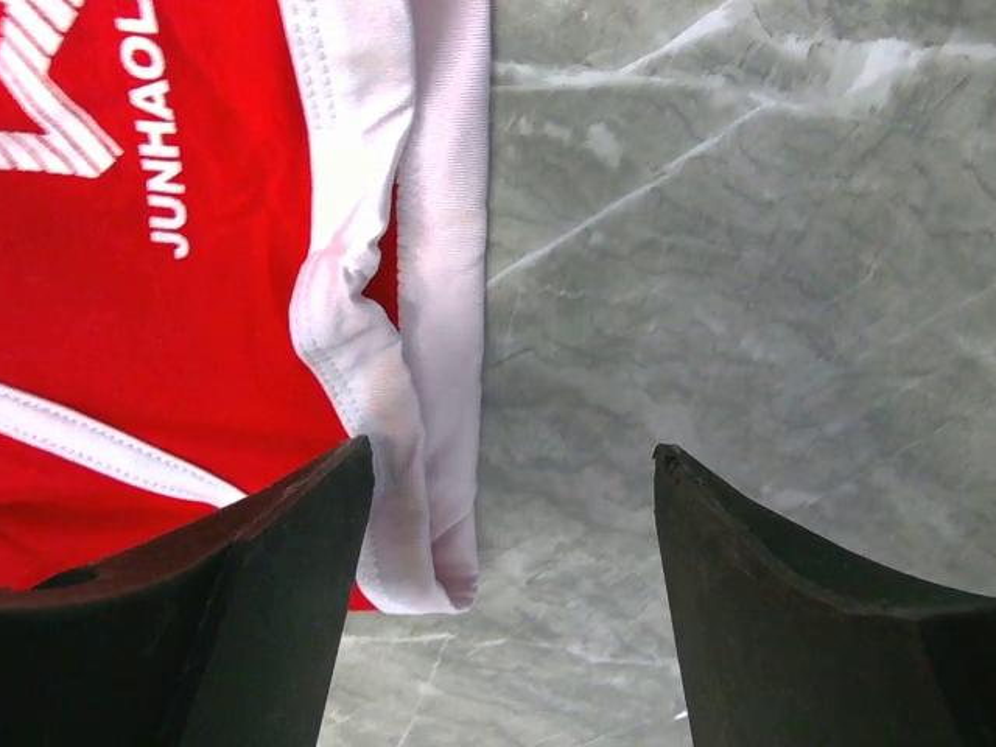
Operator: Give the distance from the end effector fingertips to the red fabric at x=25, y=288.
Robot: 10.2 cm.
